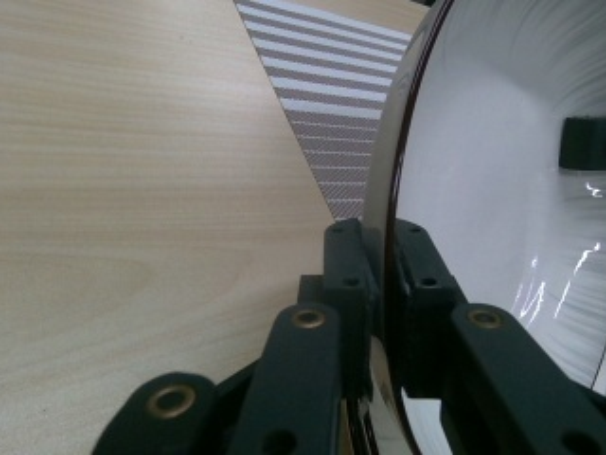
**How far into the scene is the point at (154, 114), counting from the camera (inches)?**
Relative to the camera, the point at (154, 114) sits at a depth of 8.7 inches.

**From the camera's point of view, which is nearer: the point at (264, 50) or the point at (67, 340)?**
Between the point at (264, 50) and the point at (67, 340), the lens is nearest to the point at (67, 340).

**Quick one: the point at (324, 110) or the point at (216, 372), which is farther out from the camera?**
Of the two, the point at (216, 372) and the point at (324, 110), the farther is the point at (324, 110).

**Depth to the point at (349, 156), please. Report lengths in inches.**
The point at (349, 156) sits 10.3 inches from the camera.

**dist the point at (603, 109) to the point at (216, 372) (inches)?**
As the crow flies, the point at (603, 109) to the point at (216, 372) is 8.0 inches.

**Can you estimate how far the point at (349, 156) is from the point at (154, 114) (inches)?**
The distance separating the point at (154, 114) and the point at (349, 156) is roughly 4.6 inches.

